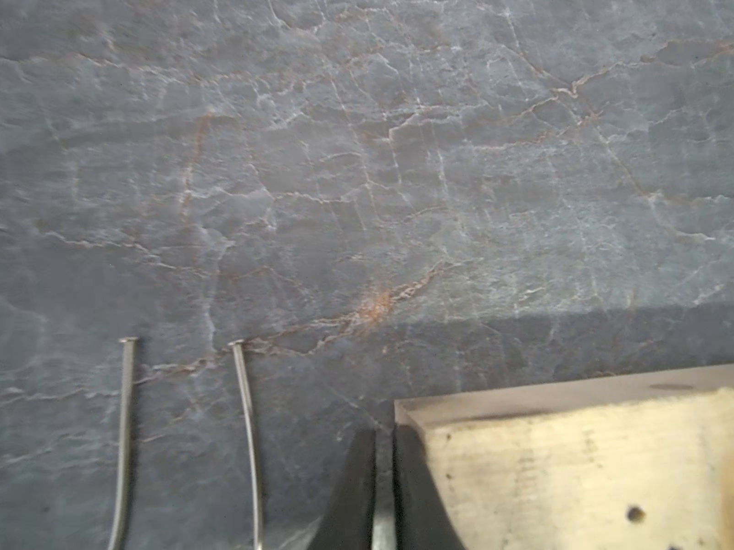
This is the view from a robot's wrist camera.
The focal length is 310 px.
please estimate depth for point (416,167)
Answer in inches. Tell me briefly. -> The distance between the lens and point (416,167) is 5.5 inches.
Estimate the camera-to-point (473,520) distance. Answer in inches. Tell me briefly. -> Seen from the camera, point (473,520) lies at a depth of 3.5 inches.
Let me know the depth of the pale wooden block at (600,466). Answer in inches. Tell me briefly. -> Along the camera's viewing axis, the pale wooden block at (600,466) is 3.8 inches out.
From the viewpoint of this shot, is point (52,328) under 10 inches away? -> yes
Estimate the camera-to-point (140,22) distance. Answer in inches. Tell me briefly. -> Point (140,22) lies at roughly 5.2 inches from the camera.
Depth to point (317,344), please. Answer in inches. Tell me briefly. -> The camera sees point (317,344) at a depth of 4.8 inches.
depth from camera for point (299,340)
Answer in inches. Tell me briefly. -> In camera coordinates, point (299,340) has a depth of 4.7 inches.
